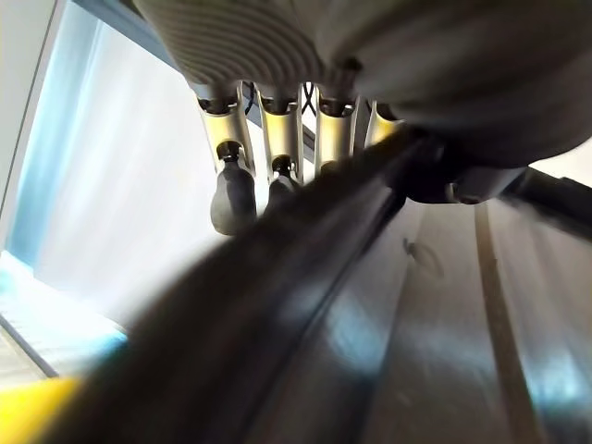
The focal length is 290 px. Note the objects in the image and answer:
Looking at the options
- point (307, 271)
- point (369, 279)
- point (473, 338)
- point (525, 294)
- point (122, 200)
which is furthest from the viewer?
point (122, 200)

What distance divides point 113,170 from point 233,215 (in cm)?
112.9

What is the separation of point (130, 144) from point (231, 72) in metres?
1.11

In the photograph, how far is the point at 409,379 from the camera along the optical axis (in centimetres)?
8.5

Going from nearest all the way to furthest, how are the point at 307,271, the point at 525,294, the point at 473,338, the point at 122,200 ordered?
the point at 307,271 → the point at 473,338 → the point at 525,294 → the point at 122,200

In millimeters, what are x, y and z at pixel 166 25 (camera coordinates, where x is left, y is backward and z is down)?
(24, -51, -37)

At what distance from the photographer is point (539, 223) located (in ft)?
0.68

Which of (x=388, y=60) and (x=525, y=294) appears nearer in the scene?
(x=388, y=60)

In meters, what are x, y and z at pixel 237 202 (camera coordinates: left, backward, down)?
(0.021, -0.093, -0.012)

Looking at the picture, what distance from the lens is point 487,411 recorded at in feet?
0.32

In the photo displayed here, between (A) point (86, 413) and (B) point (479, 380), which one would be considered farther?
(B) point (479, 380)

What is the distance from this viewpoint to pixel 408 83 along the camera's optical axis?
0.153 ft

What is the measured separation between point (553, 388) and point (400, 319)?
8.4 cm

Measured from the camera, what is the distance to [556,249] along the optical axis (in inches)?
7.78

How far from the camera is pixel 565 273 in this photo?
192 mm

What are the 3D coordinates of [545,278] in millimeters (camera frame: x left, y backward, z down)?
(-146, -175, 24)

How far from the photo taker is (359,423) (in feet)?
0.22

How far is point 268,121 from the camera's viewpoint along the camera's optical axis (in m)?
0.11

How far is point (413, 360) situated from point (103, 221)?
1184 millimetres

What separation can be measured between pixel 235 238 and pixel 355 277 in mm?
37

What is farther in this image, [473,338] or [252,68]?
[473,338]

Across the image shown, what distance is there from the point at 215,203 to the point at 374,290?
59 mm

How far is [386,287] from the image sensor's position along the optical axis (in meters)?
0.10
